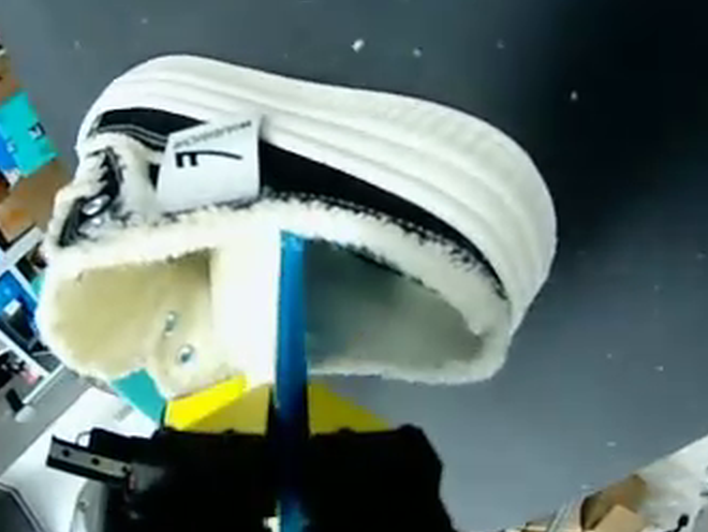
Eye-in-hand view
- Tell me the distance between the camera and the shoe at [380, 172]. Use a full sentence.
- By my estimate, the shoe at [380, 172] is 4.7 inches from the camera.
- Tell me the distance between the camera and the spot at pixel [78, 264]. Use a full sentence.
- By my estimate, the spot at pixel [78, 264] is 4.7 inches from the camera.
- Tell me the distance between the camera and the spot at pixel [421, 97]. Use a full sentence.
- By my estimate, the spot at pixel [421, 97] is 5.1 inches from the camera.
